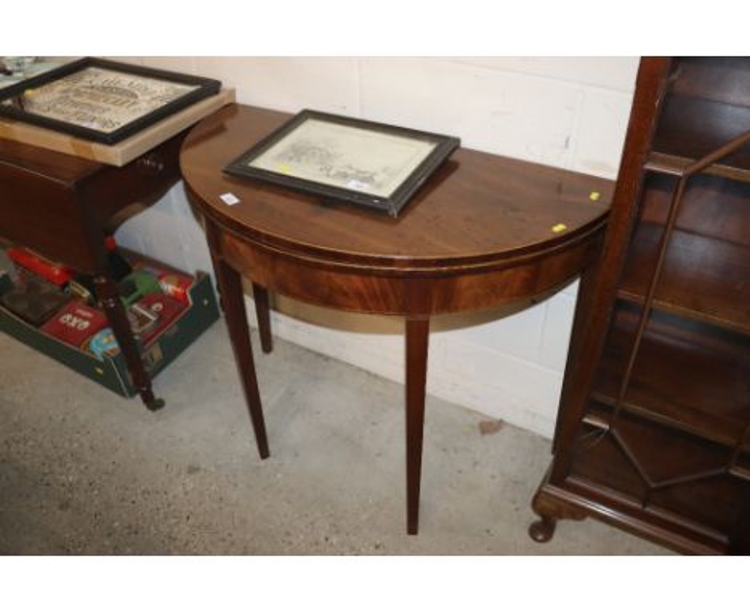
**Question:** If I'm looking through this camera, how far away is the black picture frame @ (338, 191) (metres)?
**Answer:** 2.20 m

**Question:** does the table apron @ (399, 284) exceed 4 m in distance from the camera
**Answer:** No

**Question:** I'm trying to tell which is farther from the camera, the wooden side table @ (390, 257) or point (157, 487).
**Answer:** Point (157, 487)

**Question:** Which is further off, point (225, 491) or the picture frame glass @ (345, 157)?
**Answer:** Point (225, 491)

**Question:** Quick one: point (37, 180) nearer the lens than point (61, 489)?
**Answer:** Yes

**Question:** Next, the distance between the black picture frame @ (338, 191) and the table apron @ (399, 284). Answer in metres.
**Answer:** 0.26 m

